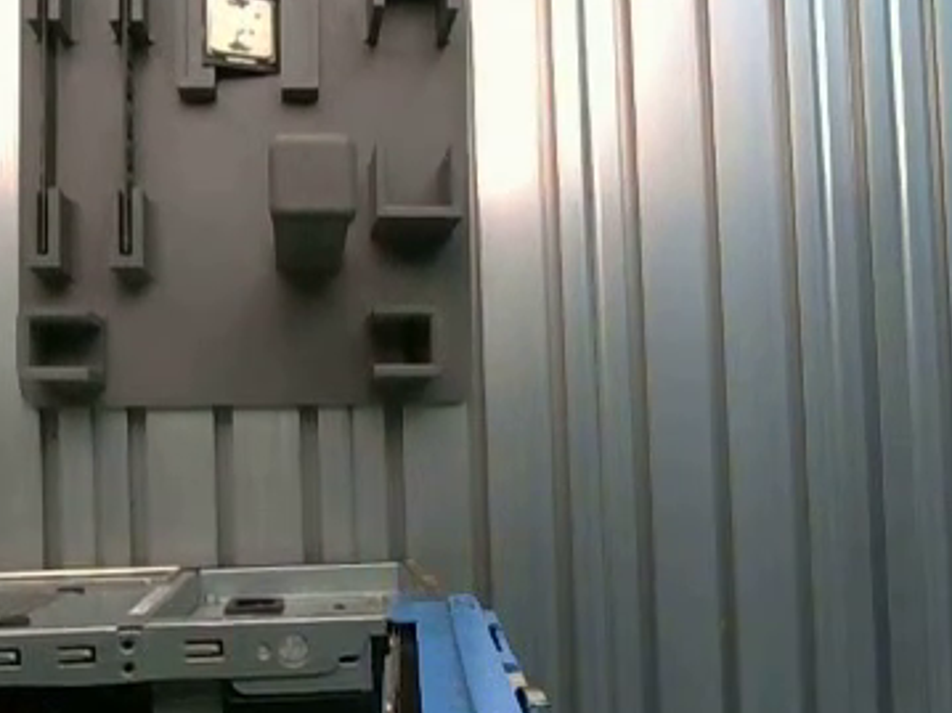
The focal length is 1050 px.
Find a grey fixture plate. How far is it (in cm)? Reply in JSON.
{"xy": [194, 192], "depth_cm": 48.5}
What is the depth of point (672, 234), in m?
0.514
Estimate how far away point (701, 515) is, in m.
0.510
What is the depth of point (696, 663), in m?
0.507
